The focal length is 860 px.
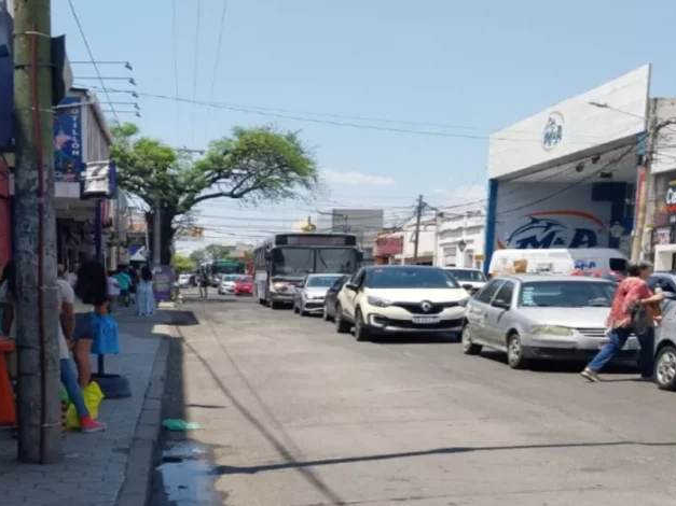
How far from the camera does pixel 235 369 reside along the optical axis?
43.5ft

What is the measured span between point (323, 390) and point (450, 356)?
173 inches

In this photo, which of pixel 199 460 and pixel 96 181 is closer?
pixel 199 460

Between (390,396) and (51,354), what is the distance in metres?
5.05

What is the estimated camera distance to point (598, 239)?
42325mm

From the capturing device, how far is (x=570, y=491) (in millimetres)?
5880

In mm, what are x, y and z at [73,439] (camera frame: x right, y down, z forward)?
(-2191, 1552, 7108)

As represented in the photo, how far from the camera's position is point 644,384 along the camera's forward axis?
1116cm

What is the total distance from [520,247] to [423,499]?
37.7m

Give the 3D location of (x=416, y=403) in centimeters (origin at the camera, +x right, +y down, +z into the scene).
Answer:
(88, 169, 971)

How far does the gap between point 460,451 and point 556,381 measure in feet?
15.5

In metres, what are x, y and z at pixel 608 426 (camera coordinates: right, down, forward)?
(2.55, 1.64, 8.21)

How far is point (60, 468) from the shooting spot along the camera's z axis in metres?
6.08

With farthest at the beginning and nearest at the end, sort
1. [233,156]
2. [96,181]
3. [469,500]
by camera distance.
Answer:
1. [233,156]
2. [96,181]
3. [469,500]

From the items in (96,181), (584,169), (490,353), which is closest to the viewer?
(490,353)

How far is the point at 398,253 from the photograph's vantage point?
6753 centimetres

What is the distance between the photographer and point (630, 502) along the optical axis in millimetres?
5615

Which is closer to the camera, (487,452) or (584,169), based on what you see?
(487,452)

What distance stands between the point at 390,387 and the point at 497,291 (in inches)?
157

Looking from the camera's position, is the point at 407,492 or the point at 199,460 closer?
the point at 407,492

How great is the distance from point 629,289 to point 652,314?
0.46 m

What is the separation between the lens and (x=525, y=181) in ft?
140

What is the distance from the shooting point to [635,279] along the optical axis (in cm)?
1147
